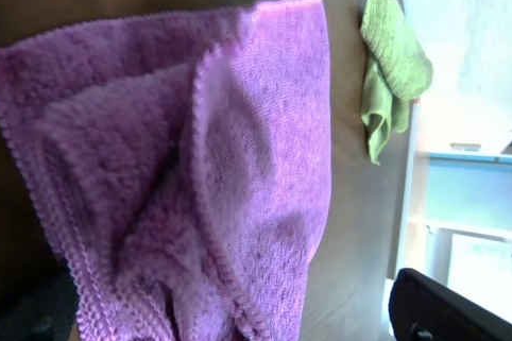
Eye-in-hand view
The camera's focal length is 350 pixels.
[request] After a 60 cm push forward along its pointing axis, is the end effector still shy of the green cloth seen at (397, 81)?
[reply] No
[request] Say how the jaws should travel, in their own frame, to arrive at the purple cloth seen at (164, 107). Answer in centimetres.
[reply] 1.6 left, then 4.5 up, then 1.8 forward
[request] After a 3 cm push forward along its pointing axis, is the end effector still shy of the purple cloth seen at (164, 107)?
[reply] No
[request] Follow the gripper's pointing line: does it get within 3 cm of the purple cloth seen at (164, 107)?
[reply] No
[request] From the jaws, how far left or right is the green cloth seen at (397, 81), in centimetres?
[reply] 20.3 right
